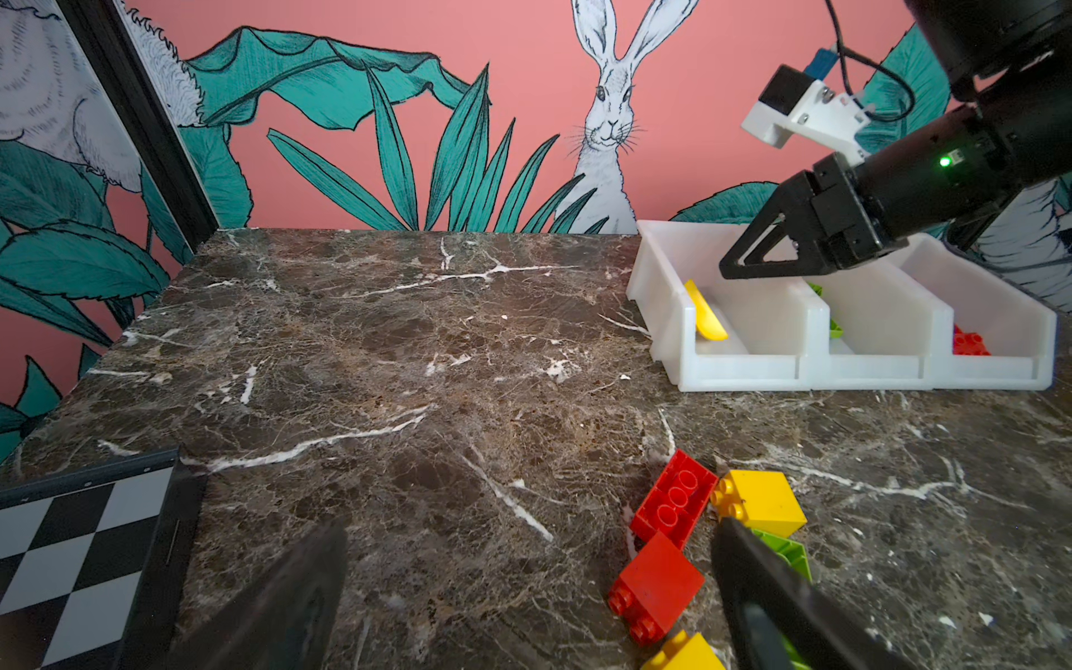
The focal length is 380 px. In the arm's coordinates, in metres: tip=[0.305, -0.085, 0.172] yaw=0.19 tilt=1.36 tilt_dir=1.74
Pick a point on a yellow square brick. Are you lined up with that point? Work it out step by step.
Yellow square brick: at (754, 496)
Where the gripper would land, going straight down: below the picture
Offset right in the picture ≈ 0.161 m
Offset up in the picture ≈ 0.082 m
Picture right, in the arm's axes = (cos(yaw), sin(yaw)) = (cos(0.19), sin(0.19)) = (0.982, 0.189)
Picture up, in the arm's axes = (-sin(yaw), cos(yaw)) = (-0.189, 0.982)
Move = offset right × picture right + offset up × picture up = 0.161 × (0.982, 0.189) + 0.082 × (-0.189, 0.982) = (0.143, 0.111) m
Goal = tip + move = (0.305, -0.085) + (0.143, 0.111) = (0.448, 0.026) m
Distance to move = √(0.143² + 0.111²) = 0.181 m
Lined up (within 0.02 m)? 0.181 ≥ 0.02, so no
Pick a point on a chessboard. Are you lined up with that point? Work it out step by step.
Chessboard: at (98, 526)
Where the gripper would land, going straight down: below the picture
Offset right in the picture ≈ -0.215 m
Offset up in the picture ≈ 0.049 m
Picture right, in the arm's axes = (cos(yaw), sin(yaw)) = (cos(0.19), sin(0.19)) = (0.982, 0.189)
Picture up, in the arm's axes = (-sin(yaw), cos(yaw)) = (-0.189, 0.982)
Move = offset right × picture right + offset up × picture up = -0.215 × (0.982, 0.189) + 0.049 × (-0.189, 0.982) = (-0.220, 0.007) m
Goal = tip + move = (0.305, -0.085) + (-0.220, 0.007) = (0.085, -0.078) m
Distance to move = √((-0.220)² + 0.007²) = 0.220 m
Lined up (within 0.02 m)? 0.220 ≥ 0.02, so no
